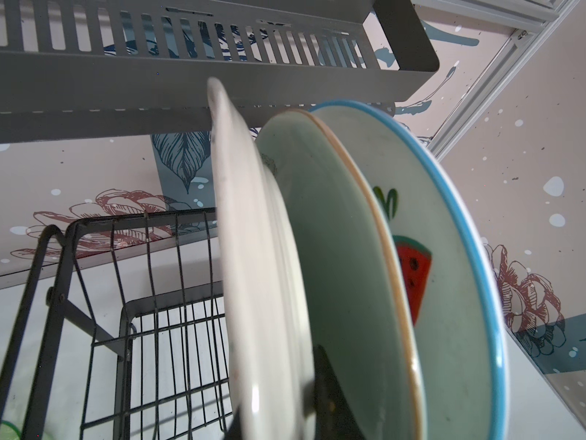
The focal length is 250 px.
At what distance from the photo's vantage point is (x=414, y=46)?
9.34 inches

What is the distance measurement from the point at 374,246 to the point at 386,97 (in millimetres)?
198

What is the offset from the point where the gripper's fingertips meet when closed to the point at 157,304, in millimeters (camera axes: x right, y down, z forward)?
(-195, 66, 264)

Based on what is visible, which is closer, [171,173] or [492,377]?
[492,377]

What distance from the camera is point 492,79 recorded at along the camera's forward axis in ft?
1.67

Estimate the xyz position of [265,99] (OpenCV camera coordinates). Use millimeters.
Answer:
(-20, -81, 175)

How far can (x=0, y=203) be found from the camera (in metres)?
0.31

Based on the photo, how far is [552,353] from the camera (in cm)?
54.0

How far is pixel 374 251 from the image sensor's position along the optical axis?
0.259 ft

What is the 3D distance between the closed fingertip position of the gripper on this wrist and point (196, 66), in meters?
0.14

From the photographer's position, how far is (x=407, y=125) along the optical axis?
564mm

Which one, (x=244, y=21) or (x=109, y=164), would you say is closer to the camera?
(x=244, y=21)

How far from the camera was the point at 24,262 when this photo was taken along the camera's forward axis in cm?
39.0

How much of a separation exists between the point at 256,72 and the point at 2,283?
509 mm

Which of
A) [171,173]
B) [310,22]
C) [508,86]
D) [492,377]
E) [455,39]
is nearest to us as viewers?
[492,377]

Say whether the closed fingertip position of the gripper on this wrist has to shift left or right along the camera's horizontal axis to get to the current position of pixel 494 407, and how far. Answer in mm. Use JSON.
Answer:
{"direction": "right", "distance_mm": 60}

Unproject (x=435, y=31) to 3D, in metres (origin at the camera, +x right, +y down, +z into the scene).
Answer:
(0.233, -0.288, 0.399)

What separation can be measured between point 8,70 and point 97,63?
0.03 meters

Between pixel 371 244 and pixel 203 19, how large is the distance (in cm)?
23.6

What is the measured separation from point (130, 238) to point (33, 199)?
0.467 ft

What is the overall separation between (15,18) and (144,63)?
0.12 metres

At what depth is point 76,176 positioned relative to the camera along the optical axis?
1.093 feet

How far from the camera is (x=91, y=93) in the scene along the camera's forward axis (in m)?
0.13

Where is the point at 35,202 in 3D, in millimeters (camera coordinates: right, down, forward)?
(-351, -22, 333)

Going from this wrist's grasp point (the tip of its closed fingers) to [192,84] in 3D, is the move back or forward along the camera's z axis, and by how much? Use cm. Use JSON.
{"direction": "forward", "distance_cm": 4.8}

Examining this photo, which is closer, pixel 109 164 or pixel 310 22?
pixel 310 22

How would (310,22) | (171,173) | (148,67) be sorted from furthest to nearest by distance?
(171,173) → (310,22) → (148,67)
